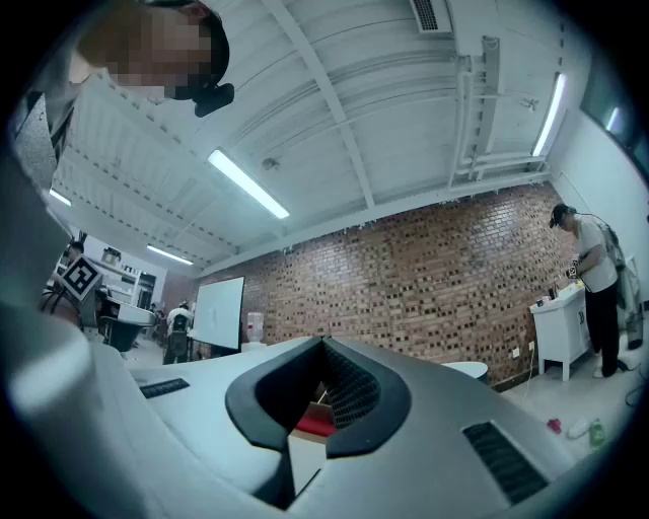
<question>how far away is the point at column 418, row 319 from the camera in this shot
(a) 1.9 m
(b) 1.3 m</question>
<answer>a</answer>
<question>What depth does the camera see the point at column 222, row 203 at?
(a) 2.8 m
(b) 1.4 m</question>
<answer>a</answer>
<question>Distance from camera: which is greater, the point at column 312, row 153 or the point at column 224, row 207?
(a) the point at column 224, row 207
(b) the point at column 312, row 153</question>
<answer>a</answer>
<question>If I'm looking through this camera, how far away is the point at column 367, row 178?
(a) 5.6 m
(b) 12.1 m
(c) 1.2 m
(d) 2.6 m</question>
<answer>d</answer>
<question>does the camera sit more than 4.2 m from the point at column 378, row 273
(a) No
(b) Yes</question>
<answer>a</answer>
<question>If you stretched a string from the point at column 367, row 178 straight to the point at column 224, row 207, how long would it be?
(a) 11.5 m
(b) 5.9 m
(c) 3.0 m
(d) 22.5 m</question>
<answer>c</answer>
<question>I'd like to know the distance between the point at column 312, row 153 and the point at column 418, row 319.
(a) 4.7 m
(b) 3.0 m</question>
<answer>b</answer>
